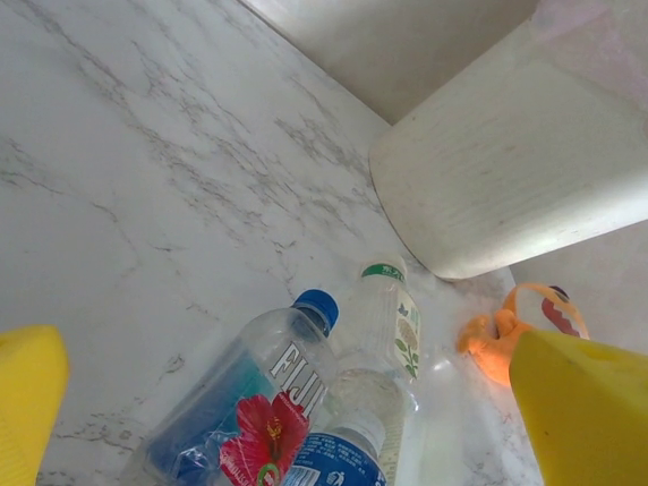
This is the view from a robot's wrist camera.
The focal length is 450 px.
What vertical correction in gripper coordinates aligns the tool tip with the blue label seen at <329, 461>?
Down by 0.143 meters.
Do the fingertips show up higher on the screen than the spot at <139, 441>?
Yes.
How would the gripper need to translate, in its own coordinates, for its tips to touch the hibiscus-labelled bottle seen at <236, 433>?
Left by 0.023 meters; down by 0.105 meters; forward by 0.051 meters.
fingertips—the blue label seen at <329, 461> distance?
Around 0.158 meters.
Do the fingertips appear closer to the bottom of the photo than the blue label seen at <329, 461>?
No.
